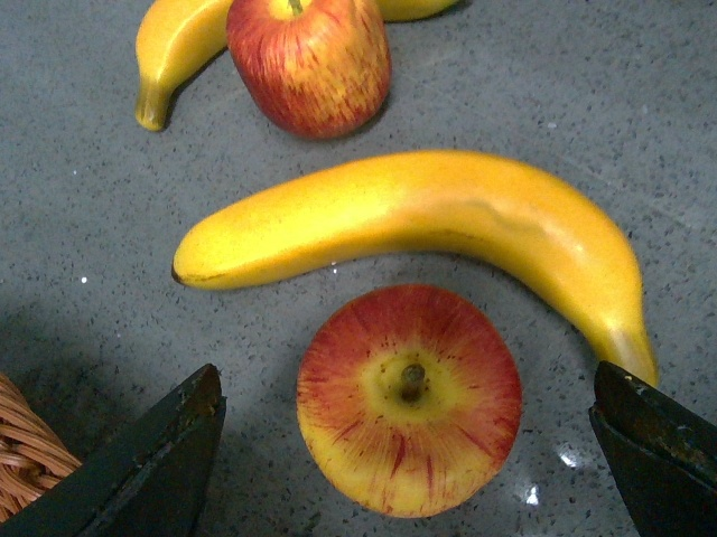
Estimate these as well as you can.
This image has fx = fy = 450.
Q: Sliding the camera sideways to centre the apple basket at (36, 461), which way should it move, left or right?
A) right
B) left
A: B) left
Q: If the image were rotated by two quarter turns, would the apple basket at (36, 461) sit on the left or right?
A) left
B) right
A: B) right
